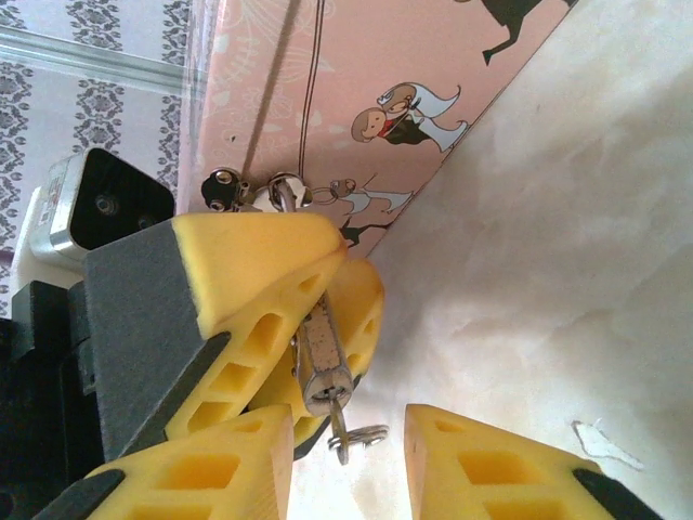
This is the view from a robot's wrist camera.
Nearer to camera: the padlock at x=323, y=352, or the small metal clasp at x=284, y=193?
The padlock, it seems.
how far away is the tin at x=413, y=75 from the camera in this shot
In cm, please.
I'd say 12.2 cm.
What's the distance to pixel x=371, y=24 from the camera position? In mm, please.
It's 106 mm away.
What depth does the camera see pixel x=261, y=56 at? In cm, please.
That's 11.0 cm.
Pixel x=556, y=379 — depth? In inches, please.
Somewhere near 4.3 in.
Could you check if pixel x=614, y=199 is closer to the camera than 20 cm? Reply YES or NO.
YES
